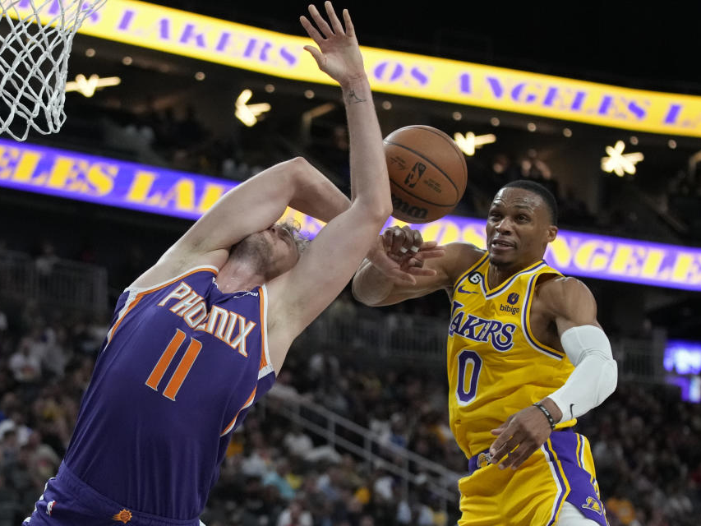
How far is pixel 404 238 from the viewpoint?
4163 mm

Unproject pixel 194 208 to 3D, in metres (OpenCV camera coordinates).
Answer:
(-2.66, -0.93, 17.12)

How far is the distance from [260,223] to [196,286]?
350 millimetres

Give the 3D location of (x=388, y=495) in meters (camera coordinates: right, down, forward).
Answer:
(0.46, 2.81, 12.15)

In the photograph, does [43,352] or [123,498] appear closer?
[123,498]

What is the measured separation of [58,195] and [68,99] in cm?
383

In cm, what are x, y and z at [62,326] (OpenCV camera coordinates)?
(-386, 85, 1345)

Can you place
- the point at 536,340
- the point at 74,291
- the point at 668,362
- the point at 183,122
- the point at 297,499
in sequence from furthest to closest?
the point at 668,362 > the point at 183,122 > the point at 74,291 > the point at 297,499 > the point at 536,340

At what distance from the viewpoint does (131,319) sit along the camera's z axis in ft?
10.3

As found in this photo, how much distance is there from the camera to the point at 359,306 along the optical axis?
1991 centimetres

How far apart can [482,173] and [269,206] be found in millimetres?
20046

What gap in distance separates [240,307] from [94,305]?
1317 cm

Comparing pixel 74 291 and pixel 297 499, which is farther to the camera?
pixel 74 291

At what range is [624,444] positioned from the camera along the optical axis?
16898mm

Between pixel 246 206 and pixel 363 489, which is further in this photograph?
pixel 363 489

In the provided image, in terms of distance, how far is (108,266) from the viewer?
19369 mm

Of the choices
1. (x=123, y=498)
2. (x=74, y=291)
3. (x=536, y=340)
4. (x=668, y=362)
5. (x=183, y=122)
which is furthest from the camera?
(x=668, y=362)

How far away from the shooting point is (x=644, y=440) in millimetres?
17255

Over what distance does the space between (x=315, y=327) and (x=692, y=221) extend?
11.4 meters

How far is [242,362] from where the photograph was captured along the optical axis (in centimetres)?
308

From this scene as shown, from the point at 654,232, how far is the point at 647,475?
862cm

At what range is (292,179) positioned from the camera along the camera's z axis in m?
3.52

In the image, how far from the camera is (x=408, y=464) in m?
13.4
